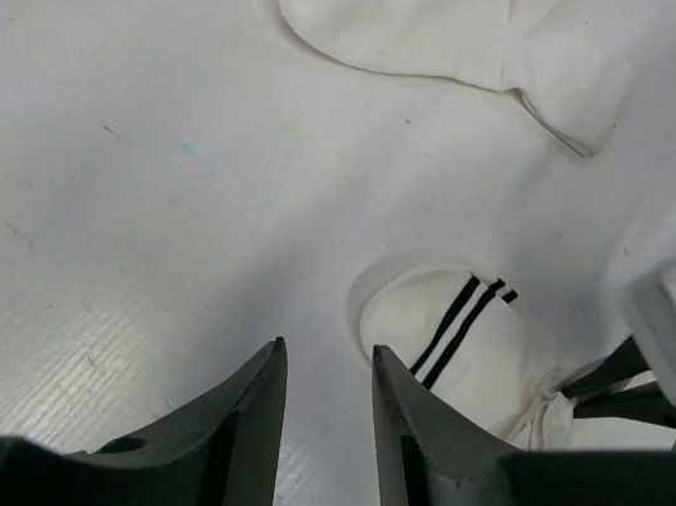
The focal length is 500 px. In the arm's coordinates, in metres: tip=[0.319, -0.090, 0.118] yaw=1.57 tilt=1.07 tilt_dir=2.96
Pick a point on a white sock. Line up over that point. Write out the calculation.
White sock: at (449, 322)
Where the gripper would land: (270, 360)
Gap right in the image ≈ 0.105 m
Gap up in the image ≈ 0.024 m
Image right, in the arm's axes = (cos(yaw), sin(yaw)) = (cos(1.57), sin(1.57)) = (0.001, 1.000)
Image up, in the arm's axes = (-sin(yaw), cos(yaw)) = (-1.000, 0.001)
Move = gap right · image right + gap up · image up = 0.105 · (0.001, 1.000) + 0.024 · (-1.000, 0.001) = (-0.024, 0.105) m
Goal = tip + move = (0.319, -0.090) + (-0.024, 0.105) = (0.295, 0.015) m
Distance to move = √((-0.024)² + 0.105²) = 0.108 m
Already lined up (within 0.02 m)? 0.108 ≥ 0.02, so no
